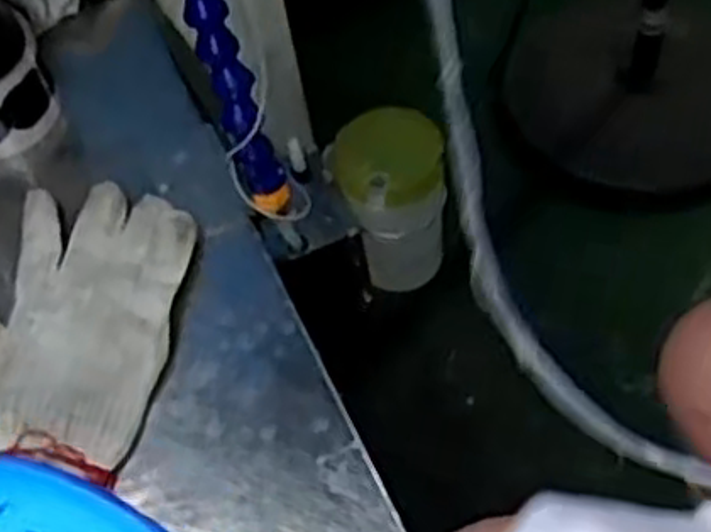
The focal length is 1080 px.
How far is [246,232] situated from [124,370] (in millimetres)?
118

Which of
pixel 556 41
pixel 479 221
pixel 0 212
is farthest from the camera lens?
pixel 556 41

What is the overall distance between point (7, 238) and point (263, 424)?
205mm

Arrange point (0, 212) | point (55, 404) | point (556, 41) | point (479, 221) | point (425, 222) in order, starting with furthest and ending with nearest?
point (556, 41), point (425, 222), point (0, 212), point (55, 404), point (479, 221)

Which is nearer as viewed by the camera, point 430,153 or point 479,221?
point 479,221

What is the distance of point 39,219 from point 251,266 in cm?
13.2

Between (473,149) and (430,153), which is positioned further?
(430,153)

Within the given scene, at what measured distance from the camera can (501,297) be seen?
500 mm

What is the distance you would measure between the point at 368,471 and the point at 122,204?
233mm

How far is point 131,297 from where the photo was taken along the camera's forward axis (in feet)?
2.048

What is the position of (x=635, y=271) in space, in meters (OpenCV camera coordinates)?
(0.369, 0.008, 1.413)

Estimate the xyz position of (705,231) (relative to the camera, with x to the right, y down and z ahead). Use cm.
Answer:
(46.7, -4.6, 143.1)

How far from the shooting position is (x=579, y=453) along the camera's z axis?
130.9 cm

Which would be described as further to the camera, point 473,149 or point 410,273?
point 410,273

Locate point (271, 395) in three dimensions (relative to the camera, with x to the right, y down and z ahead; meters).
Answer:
(-0.047, 0.072, 0.601)

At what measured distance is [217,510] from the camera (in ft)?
1.832

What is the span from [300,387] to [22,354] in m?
0.161

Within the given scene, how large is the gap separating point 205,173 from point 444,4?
0.714 ft

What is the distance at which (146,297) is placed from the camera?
0.622m

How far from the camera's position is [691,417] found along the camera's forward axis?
60.3cm

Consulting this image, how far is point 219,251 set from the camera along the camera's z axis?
2.156ft

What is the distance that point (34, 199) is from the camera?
66.8 cm

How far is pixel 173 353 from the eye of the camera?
2.033ft
